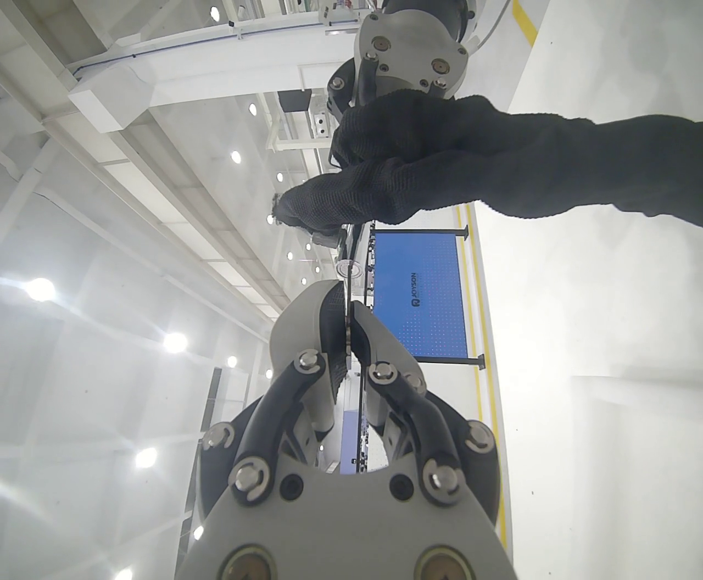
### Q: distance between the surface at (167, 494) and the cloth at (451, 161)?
About 448 cm

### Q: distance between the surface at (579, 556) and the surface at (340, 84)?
About 49 cm

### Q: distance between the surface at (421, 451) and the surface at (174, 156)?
About 398 cm

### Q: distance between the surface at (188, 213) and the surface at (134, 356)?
About 177 cm

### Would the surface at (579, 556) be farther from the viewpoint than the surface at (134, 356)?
No

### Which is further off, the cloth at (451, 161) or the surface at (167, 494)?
The surface at (167, 494)

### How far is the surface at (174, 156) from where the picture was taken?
About 302 cm

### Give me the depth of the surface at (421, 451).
About 6 cm

